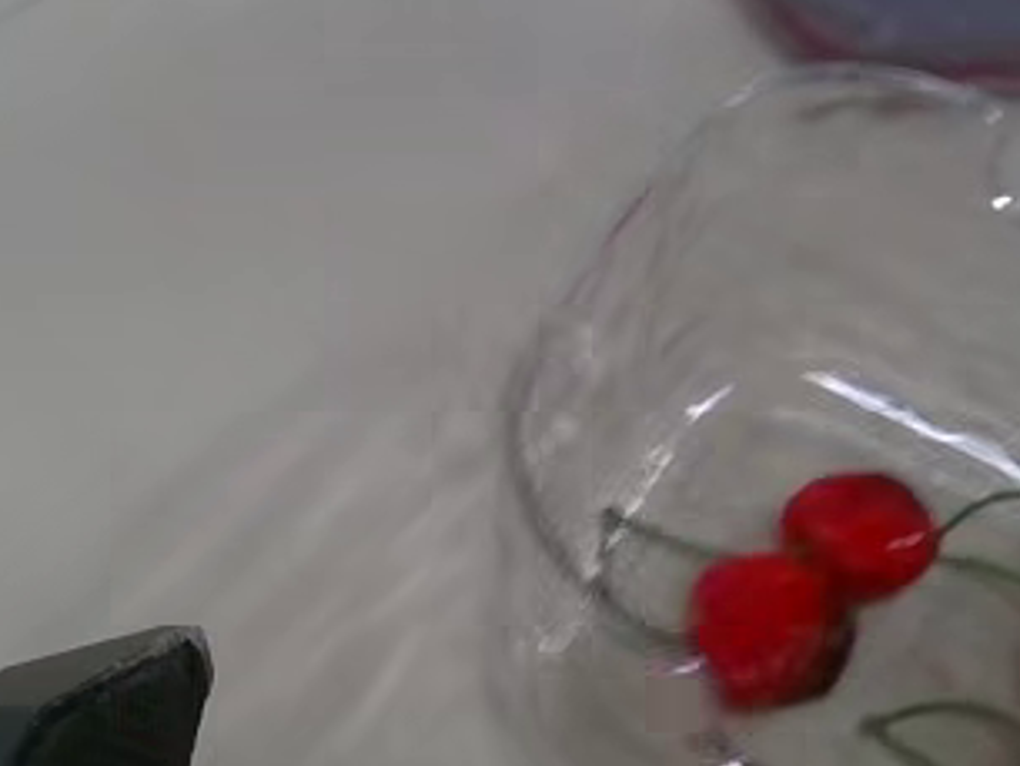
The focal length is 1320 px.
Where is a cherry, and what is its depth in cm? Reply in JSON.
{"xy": [764, 613], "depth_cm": 25.0}
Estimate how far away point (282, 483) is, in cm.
26.2
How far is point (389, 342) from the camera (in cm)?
28.6
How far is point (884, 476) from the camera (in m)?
0.271
